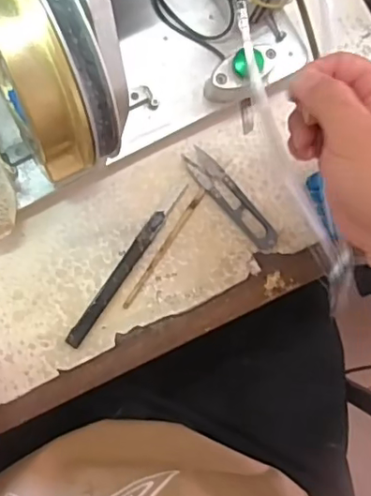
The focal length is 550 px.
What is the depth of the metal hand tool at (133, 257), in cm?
43.9
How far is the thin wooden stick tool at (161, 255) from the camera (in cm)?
45.1
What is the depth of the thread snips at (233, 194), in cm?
45.6
